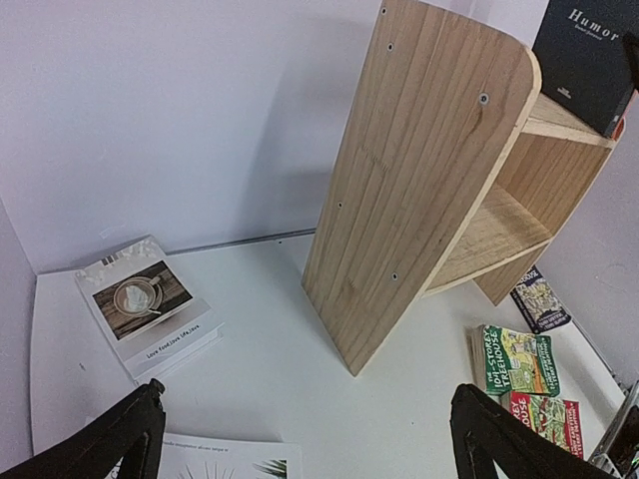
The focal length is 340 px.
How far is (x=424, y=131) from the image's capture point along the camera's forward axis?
0.298 metres

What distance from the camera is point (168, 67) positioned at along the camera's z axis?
1.298 feet

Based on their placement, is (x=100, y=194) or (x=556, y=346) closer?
(x=100, y=194)

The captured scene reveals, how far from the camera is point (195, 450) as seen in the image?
1.081ft

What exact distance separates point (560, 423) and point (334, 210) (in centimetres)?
57.4

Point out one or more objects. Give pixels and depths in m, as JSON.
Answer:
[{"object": "small white book", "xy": [150, 304], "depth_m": 0.461}]

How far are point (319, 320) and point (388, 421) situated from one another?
20.2 centimetres

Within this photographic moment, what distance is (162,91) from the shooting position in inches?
16.36

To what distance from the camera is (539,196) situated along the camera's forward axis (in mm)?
537

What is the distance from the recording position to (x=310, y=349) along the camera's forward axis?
1.688ft

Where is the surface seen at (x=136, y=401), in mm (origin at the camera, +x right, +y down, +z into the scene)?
(-48, 46, 78)

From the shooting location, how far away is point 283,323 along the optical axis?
21.24 inches

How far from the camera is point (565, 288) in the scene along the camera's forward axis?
72.7cm

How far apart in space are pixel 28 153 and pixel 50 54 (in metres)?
0.150

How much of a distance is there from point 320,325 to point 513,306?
0.462m

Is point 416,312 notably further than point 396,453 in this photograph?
Yes

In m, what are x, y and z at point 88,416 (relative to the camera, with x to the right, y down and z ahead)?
(-0.300, 0.247, 0.346)

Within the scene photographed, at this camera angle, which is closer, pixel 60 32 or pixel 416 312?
pixel 60 32
